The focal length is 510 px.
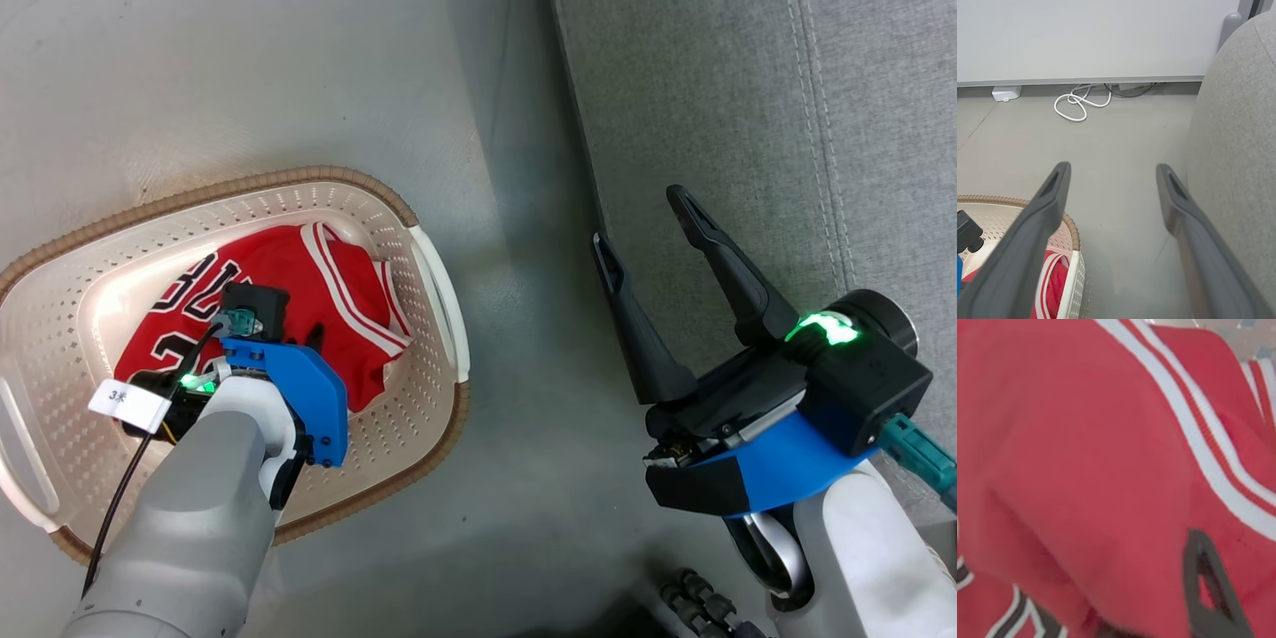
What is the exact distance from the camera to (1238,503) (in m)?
0.12

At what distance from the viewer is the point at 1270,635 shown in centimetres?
11.1

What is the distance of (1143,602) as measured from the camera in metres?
0.07

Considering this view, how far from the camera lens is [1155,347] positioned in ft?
0.42

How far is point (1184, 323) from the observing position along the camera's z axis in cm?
17.8

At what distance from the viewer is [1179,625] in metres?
0.07

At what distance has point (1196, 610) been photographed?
76 millimetres
